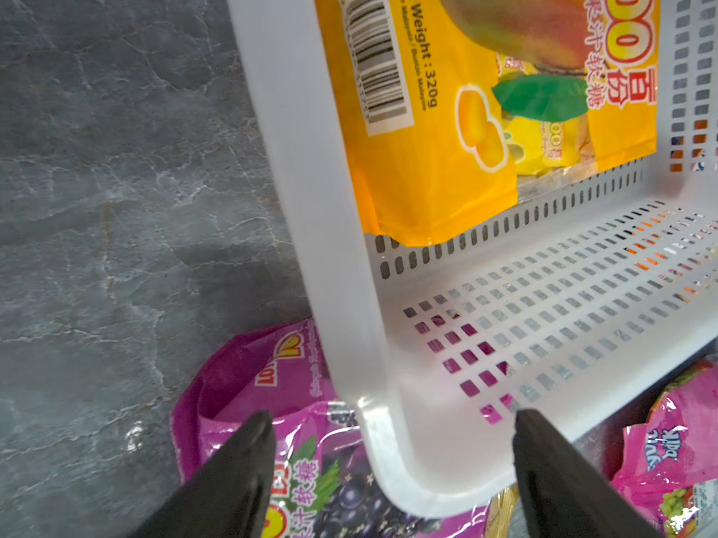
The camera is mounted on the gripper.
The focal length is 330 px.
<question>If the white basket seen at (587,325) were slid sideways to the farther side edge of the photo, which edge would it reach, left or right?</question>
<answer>Left</answer>
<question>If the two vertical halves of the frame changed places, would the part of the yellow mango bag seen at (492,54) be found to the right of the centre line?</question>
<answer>No</answer>
